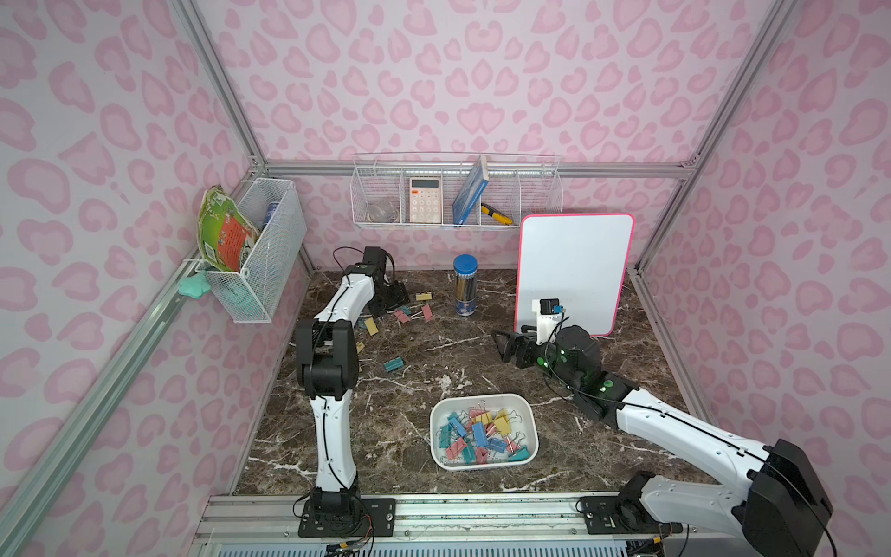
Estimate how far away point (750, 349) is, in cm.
83.4
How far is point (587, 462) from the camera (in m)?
0.82
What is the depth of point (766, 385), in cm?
78.7
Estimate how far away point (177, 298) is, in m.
0.66
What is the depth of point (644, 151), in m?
0.95
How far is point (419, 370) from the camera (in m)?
0.98
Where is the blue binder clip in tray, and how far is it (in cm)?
(458, 426), 85.0 cm
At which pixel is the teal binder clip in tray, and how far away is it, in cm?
(445, 430), 85.2 cm
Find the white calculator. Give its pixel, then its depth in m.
(425, 191), 0.956 m
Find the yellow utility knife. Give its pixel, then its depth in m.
(501, 217), 0.981 m
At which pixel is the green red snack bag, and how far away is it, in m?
(224, 229), 0.745 m
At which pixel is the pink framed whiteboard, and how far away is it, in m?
(577, 261), 0.892 m
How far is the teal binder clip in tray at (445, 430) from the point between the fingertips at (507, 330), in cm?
29.8
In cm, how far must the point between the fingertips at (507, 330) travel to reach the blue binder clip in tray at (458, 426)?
27.5
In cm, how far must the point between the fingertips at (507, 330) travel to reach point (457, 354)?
27.0
